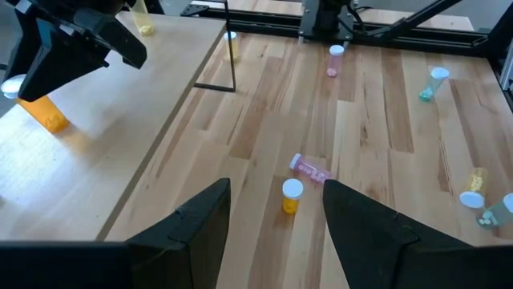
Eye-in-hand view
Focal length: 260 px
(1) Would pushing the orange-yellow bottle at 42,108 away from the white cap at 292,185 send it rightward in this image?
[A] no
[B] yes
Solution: A
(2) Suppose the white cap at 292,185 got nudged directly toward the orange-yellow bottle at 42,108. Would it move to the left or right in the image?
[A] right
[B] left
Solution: B
